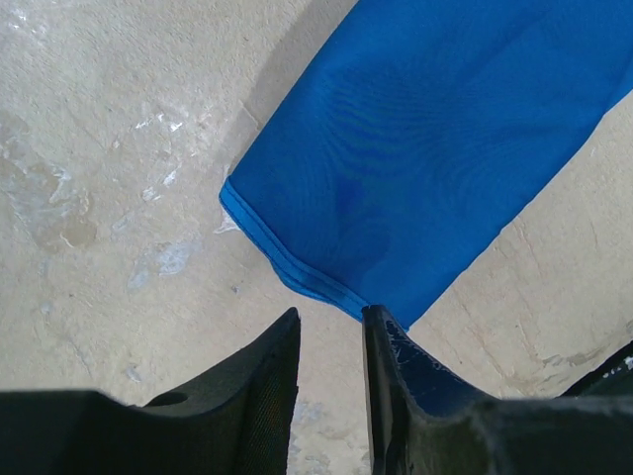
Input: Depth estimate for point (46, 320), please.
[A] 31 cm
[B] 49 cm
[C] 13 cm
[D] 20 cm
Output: [D]
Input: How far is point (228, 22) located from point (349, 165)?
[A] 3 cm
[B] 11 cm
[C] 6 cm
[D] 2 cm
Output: [C]
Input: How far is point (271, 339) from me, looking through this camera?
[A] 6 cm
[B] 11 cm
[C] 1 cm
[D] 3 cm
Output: [B]
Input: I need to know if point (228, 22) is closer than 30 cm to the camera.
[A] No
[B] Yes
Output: [B]
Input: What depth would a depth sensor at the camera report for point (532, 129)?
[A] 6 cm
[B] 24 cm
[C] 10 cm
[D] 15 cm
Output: [D]
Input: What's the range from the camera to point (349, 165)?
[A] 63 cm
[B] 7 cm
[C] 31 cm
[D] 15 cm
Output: [D]
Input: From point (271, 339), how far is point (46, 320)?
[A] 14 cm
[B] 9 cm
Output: [A]
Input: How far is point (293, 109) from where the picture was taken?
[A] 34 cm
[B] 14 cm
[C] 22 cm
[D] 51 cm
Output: [B]
